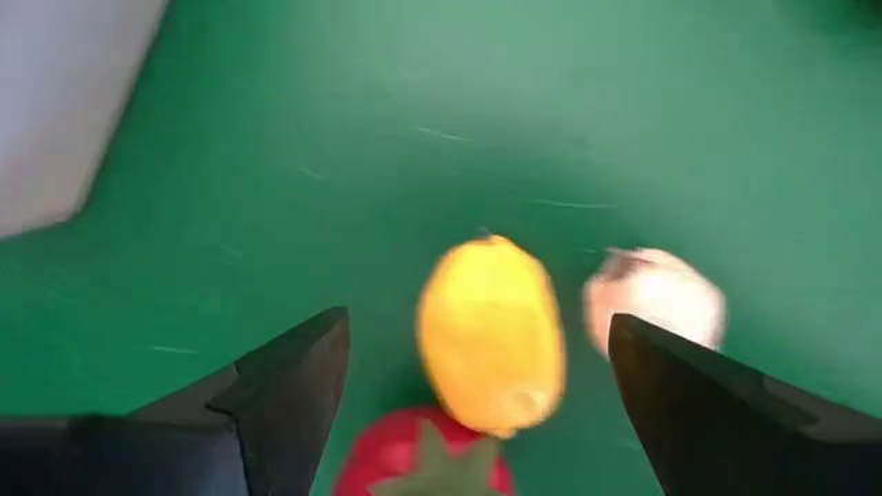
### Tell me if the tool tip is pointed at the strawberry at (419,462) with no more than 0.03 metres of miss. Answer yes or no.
no

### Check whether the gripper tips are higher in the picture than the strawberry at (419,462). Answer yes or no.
yes

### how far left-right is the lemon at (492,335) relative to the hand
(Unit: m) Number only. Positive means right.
0.005

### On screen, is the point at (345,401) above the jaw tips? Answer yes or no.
no

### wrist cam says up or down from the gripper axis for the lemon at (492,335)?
down

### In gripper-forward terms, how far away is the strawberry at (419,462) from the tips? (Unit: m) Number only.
0.016

